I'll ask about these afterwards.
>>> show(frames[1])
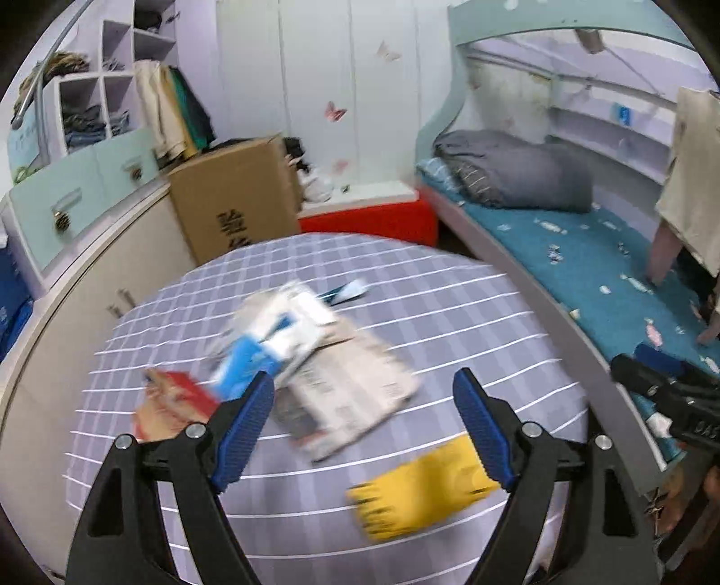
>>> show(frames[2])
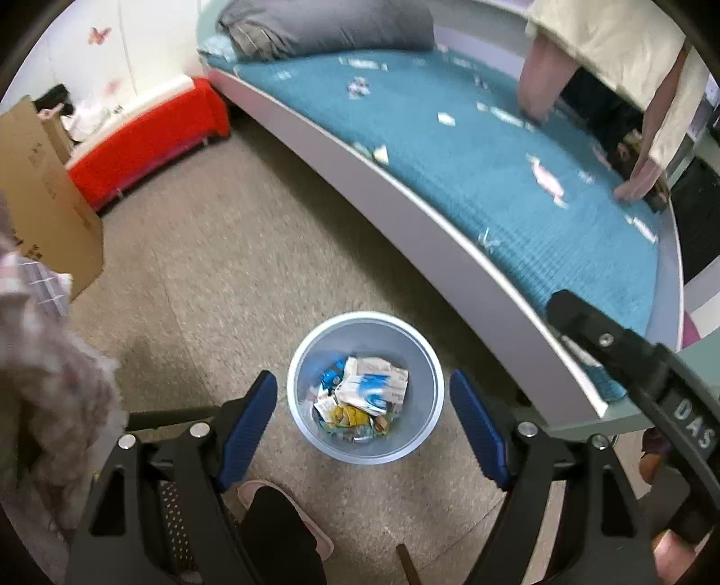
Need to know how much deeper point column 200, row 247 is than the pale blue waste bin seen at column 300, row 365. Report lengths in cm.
37.8 cm.
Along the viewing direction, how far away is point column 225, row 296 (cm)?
73.1 cm.
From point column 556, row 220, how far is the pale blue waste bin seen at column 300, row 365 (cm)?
48.9 cm.
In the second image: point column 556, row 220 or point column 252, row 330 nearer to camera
Point column 556, row 220.
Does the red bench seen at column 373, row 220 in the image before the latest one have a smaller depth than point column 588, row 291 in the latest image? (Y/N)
N.
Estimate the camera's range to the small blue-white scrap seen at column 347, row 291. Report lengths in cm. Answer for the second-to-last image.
32.2 cm.
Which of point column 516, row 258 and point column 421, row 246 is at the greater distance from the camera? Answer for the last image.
Point column 421, row 246.
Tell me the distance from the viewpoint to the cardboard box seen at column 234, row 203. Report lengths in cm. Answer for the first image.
91.1 cm.
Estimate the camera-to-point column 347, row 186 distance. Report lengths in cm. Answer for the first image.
158.6 cm.
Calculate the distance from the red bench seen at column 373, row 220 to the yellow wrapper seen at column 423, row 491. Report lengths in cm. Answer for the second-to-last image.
143.5 cm.
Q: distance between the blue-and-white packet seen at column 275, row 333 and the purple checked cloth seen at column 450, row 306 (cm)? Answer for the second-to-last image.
18.4 cm.
